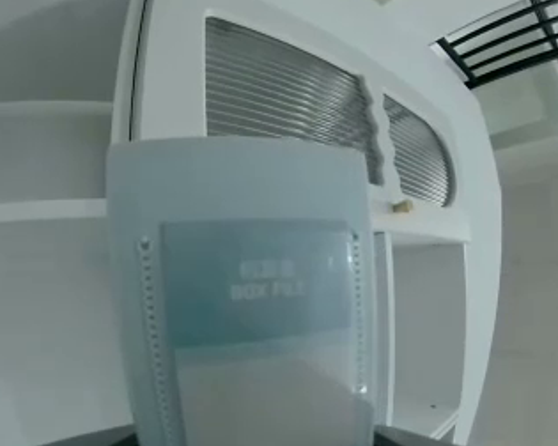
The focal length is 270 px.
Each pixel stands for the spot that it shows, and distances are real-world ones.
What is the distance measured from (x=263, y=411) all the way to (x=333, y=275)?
3.5 centimetres

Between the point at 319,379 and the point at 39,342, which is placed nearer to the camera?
the point at 319,379

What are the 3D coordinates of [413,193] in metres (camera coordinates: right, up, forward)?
(0.217, 0.054, 0.427)

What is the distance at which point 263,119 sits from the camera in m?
0.283

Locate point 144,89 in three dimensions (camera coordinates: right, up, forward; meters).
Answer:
(-0.110, 0.120, 0.213)

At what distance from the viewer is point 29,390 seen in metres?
0.242

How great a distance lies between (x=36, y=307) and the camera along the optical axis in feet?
0.912

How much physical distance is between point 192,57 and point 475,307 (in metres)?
1.549

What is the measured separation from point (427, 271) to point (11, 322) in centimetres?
80.8

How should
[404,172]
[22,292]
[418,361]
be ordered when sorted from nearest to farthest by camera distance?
[22,292], [404,172], [418,361]

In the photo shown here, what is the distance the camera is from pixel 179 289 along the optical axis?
0.166 feet

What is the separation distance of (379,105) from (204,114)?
0.936 ft

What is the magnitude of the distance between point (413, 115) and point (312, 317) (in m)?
0.547

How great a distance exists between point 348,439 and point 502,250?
7.389 feet

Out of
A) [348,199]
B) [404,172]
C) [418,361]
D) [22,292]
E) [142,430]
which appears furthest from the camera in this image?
[418,361]

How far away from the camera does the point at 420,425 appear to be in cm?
42.6

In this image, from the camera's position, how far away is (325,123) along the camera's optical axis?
336 millimetres

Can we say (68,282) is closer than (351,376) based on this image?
No

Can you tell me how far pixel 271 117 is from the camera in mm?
290

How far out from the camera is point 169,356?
0.154 ft

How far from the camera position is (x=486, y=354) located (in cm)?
128.7

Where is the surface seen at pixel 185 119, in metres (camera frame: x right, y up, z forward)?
(-0.078, 0.092, 0.228)

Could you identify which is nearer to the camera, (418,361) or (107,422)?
(107,422)
